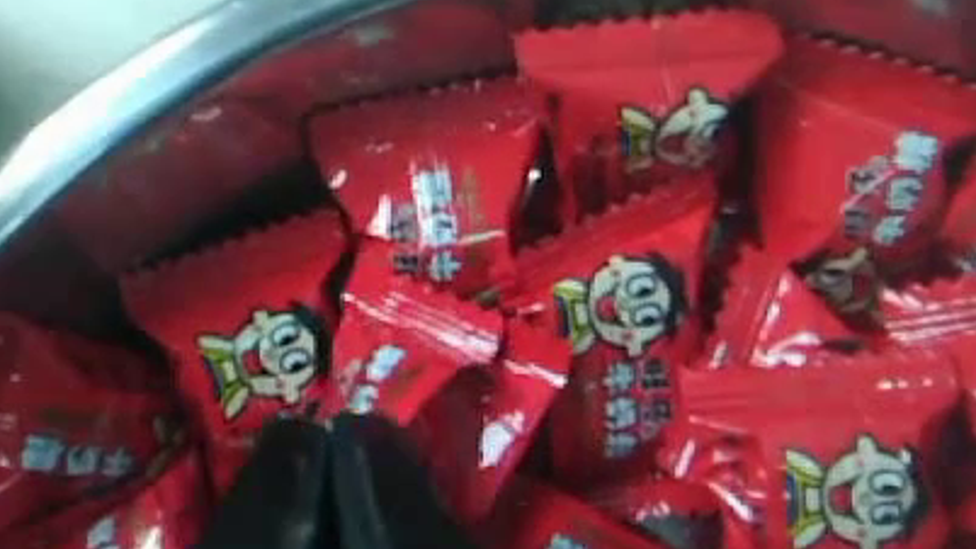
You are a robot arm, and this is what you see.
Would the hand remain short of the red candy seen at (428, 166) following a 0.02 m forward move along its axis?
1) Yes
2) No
1
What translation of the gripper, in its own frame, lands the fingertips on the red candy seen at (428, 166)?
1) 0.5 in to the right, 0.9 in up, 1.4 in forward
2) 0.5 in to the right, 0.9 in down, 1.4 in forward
1
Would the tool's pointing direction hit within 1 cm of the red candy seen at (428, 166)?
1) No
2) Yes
1
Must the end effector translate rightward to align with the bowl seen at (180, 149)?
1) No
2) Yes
1
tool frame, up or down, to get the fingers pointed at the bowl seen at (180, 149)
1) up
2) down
1
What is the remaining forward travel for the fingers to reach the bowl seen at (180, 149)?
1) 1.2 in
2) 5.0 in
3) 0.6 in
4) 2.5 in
1
